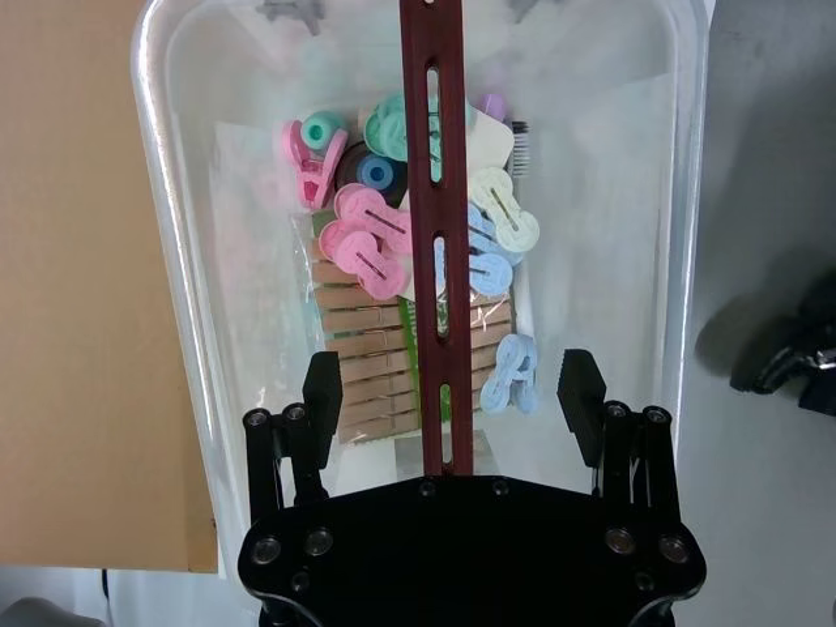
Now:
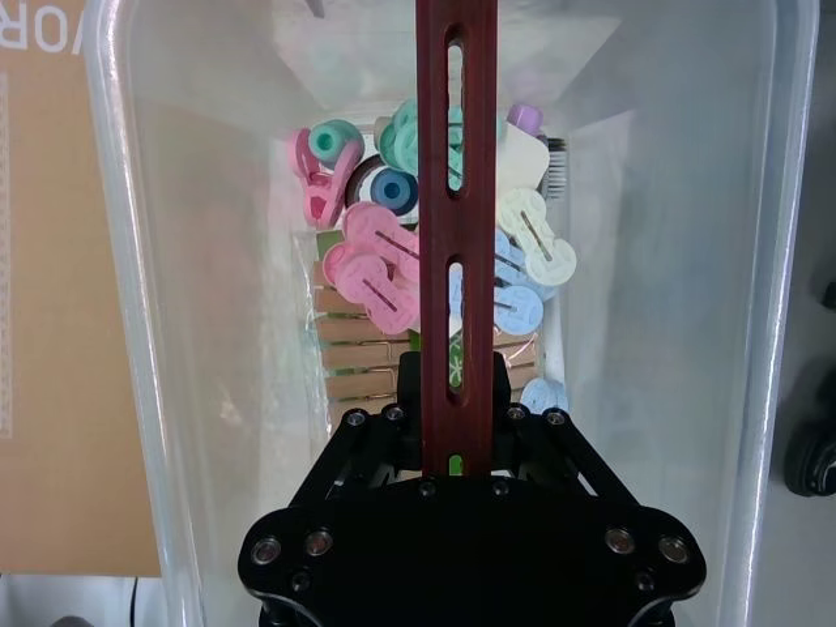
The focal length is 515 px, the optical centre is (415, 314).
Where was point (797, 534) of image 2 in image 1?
[801, 491]
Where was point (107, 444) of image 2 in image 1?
[45, 431]
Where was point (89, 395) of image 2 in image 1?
[17, 375]
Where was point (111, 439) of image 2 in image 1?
[49, 426]
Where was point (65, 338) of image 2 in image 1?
out of view
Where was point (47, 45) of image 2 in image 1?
out of view
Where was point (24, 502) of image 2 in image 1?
out of view
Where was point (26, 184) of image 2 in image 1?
out of view
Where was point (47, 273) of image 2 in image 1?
out of view
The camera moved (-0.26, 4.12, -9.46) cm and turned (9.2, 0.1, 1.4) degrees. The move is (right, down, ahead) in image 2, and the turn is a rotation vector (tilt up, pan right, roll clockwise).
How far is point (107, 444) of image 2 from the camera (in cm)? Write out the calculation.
Match in image 1: (45, 431)
Lens distortion: small
Without the rotation = (45, 431) rotated by (-9.2, -0.1, -1.4) degrees = (28, 532)
Parallax in y = 532 - 444 = 88 px
Pixels from centre = 532 - 314 = 218 px
Depth = (focal length · move down - pixels from centre · move ahead) / parallax = (515 · 4.12 - 218 · (-9.46)) / 88 = (2121.8 - (-2062.28)) / 88 = 4184.08 / 88 = 47.5 cm
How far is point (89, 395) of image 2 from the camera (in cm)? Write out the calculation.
Match in image 1: (17, 375)
Lens distortion: small
Without the rotation = (17, 375) rotated by (-9.2, -0.1, -1.4) degrees = (4, 472)
Parallax in x = 4 - 89 = -85 px
Pixels from centre = 4 - 415 = -411 px
Depth = (focal length · move right - pixels from centre · move ahead) / parallax = (515 · (-0.26) - (-411) · (-9.46)) / (-85) = (-133.9 - 3888.06) / (-85) = -4021.96 / (-85) = 47.3 cm
